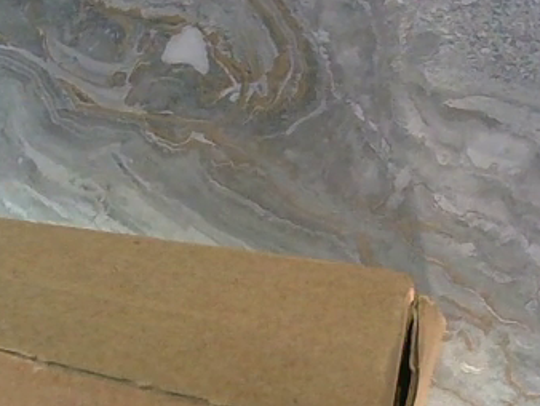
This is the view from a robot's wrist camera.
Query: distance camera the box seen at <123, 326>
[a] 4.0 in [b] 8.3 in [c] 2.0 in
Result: [a]
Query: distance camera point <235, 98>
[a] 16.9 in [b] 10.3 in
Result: [b]
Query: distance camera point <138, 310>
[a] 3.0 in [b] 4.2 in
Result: [b]
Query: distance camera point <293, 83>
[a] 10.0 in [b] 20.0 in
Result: [a]
